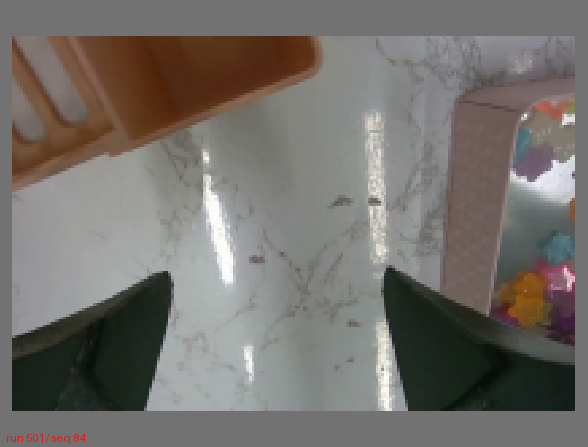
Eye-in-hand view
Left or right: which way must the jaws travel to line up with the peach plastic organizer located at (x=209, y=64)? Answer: left
